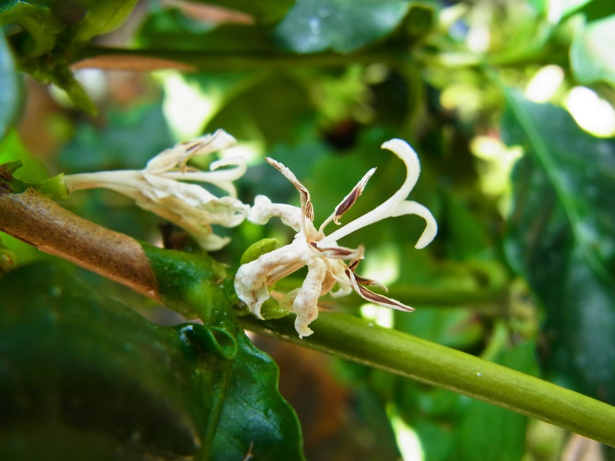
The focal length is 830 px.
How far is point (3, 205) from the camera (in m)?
0.095
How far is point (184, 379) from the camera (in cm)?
9.3
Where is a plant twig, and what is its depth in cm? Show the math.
Position in the image: (214, 61)
Edge pixels: (74, 58), (402, 58)
Span in the image = 402 - 74 = 328 px
True span ~ 5.5 cm
Distance from the camera = focal length * true span / span in the image = 830 * 5.5 / 328 = 13.9 cm
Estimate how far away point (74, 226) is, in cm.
9.8
